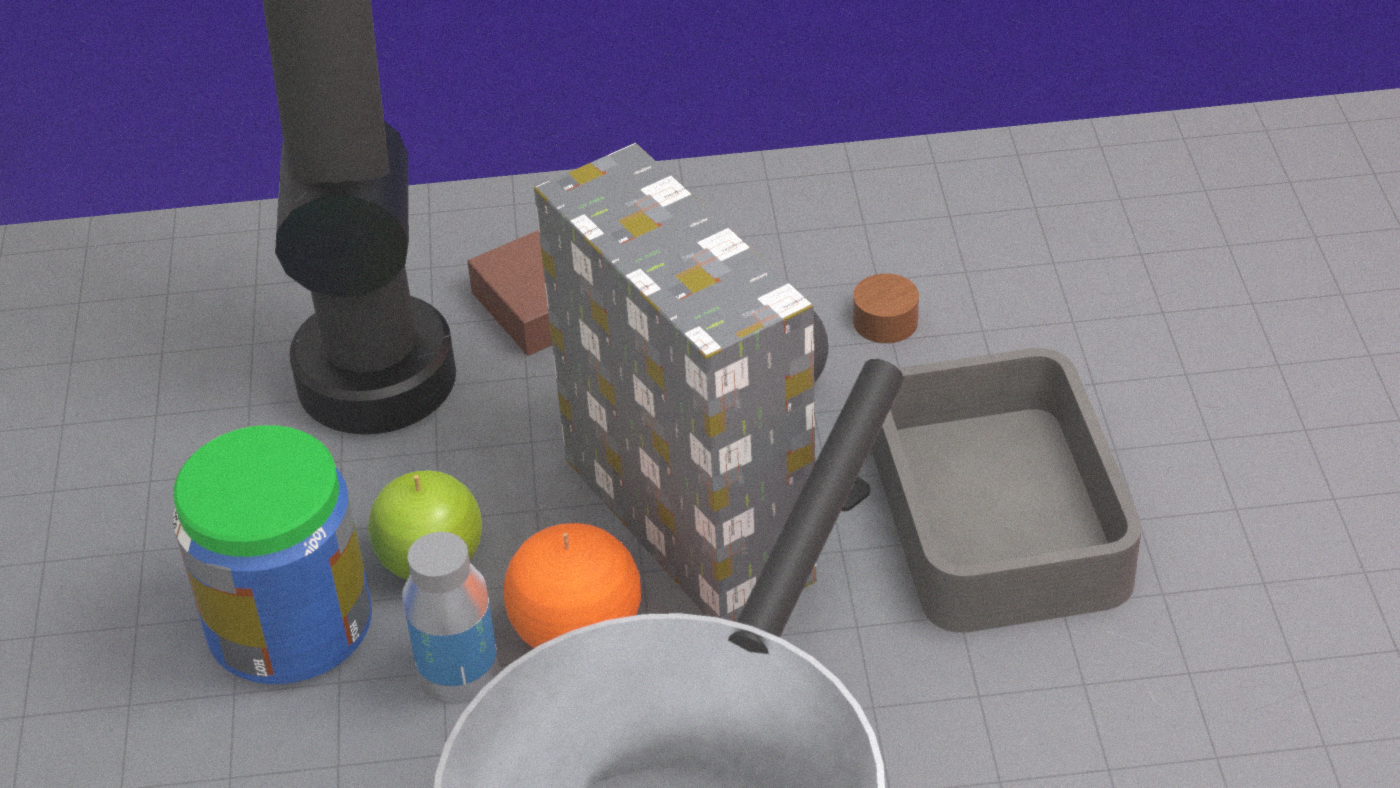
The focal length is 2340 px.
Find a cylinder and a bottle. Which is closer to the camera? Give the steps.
Cylinder: pixel (885, 308), depth ≈ 139.4 cm
Bottle: pixel (449, 620), depth ≈ 117.3 cm
Comparison: 117.3 < 139.4
Closer to the camera: bottle
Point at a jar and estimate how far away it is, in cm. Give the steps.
Location: (272, 554)
Endpoints: (240, 429), (303, 679)
Size in the image = √((303 - 240)² + (679 - 429)²) = 258 px
Physical size ≈ 13.5 cm
Depth = focal length · physical size / size in the image = 2340 · 13.5 / 258 = 122.4 cm
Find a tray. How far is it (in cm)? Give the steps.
Location: (1006, 492)
Endpoints: (895, 523), (1112, 454)
Size in the image = √((1112 - 895)² + (523 - 454)²) = 228 px
Physical size ≈ 12.3 cm
Depth = focal length · physical size / size in the image = 2340 · 12.3 / 228 = 126.2 cm
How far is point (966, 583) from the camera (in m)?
1.21
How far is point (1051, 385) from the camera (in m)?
1.34
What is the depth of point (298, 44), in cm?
119.7
